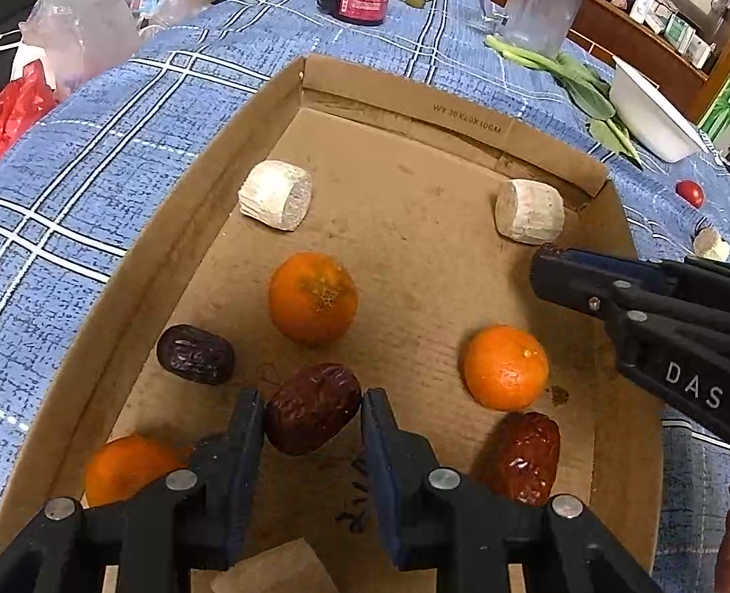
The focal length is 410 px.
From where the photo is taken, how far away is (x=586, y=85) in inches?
13.84

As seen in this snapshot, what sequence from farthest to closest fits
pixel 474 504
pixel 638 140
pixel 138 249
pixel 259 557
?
pixel 638 140
pixel 138 249
pixel 259 557
pixel 474 504

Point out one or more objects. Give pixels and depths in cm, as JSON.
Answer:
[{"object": "shallow cardboard box", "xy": [383, 110], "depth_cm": 22.7}, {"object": "red date", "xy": [312, 408], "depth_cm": 11.0}]

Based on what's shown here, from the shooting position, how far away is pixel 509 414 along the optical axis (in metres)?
0.16

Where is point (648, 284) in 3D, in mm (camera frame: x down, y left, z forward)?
(-5, -122, 145)

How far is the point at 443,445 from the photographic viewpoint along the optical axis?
143mm

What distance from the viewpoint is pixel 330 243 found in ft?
0.59

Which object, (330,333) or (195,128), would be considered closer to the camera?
(330,333)

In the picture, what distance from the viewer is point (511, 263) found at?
202mm

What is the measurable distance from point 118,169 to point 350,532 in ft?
0.64

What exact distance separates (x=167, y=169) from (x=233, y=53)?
0.368 ft

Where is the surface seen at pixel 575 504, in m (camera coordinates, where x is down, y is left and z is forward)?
(0.041, -0.043, 0.067)

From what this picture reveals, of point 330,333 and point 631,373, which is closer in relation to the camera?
point 631,373

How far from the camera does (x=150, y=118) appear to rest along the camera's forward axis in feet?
0.65

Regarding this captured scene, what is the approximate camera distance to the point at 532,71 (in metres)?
0.37

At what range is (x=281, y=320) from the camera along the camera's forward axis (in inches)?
5.36

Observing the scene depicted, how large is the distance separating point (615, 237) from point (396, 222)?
130 mm

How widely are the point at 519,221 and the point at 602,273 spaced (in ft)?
0.20
